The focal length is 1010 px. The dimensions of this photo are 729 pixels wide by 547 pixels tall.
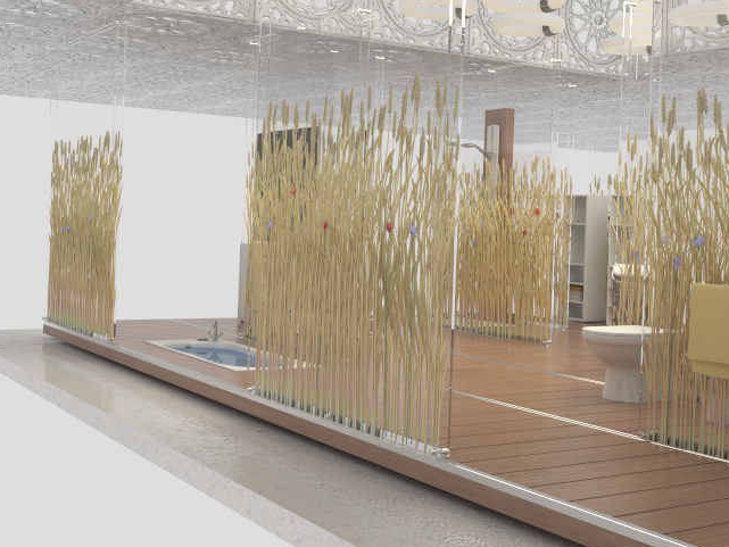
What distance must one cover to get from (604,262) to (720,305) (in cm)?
741

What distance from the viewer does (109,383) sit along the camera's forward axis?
7.12 meters

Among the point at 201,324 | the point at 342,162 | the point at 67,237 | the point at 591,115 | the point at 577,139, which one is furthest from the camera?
the point at 577,139

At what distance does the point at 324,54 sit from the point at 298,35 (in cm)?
32

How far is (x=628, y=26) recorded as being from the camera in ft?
22.4

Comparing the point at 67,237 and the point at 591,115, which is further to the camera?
the point at 591,115

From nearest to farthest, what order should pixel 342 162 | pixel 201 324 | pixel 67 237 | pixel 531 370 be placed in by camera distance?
pixel 342 162
pixel 531 370
pixel 67 237
pixel 201 324

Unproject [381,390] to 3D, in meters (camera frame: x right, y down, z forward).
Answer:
(0.08, 0.55, 4.83)

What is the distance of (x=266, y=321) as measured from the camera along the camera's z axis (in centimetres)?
579

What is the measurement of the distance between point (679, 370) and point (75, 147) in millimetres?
5804

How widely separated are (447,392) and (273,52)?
2.35 m

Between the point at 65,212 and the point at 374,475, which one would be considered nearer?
the point at 374,475

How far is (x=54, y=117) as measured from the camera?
9.35 meters

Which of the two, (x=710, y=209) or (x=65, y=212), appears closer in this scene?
(x=710, y=209)

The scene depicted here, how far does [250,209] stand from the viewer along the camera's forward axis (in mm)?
8669

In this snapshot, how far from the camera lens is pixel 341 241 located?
513 centimetres

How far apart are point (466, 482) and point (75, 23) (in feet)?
21.2

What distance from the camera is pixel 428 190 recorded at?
4.53 meters

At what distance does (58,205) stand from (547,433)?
222 inches

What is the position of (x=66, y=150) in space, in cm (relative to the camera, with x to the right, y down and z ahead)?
(-272, -112, 901)

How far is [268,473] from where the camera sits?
15.7 ft

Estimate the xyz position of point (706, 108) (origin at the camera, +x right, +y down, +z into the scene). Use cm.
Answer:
(161, -78, 481)

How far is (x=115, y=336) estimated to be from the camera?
8.11 metres
